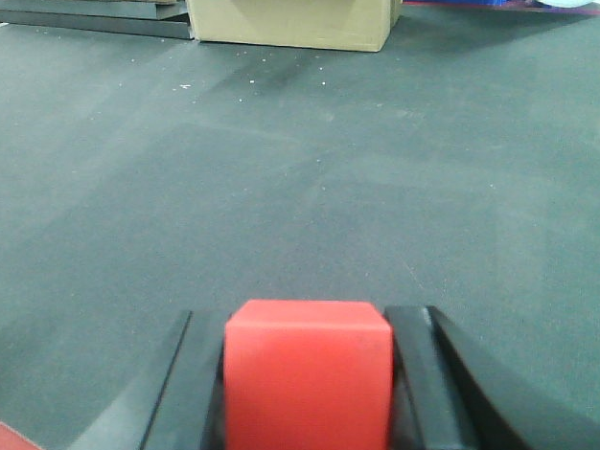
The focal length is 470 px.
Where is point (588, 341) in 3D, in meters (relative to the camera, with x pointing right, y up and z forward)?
(0.256, -0.103, 0.428)

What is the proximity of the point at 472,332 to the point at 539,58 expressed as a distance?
2.219 ft

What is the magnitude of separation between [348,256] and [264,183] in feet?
0.614

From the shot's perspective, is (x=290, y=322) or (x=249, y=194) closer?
(x=290, y=322)

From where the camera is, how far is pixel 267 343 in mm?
96

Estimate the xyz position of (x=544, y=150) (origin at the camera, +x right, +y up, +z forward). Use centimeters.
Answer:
(34.1, 10.4, 66.5)

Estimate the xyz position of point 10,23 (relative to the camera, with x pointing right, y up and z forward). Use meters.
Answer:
(-0.842, 0.588, 1.377)

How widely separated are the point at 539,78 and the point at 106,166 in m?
0.743

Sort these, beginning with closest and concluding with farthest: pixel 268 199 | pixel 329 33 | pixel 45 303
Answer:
pixel 45 303, pixel 268 199, pixel 329 33

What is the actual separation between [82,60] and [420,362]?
118.9 cm

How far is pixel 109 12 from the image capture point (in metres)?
1.185

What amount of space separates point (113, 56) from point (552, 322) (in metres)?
1.041

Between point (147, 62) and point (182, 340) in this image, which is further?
point (147, 62)

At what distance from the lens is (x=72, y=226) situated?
618 mm

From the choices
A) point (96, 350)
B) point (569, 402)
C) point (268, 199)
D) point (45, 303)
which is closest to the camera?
point (569, 402)

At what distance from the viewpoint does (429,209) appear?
0.587 meters

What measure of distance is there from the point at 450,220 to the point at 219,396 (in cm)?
51.8

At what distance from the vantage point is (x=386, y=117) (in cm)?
77.6

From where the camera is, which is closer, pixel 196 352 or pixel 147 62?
pixel 196 352

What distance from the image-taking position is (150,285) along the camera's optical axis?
525mm

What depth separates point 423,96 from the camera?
822 millimetres

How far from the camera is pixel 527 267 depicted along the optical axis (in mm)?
501

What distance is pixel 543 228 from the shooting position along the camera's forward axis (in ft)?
1.788
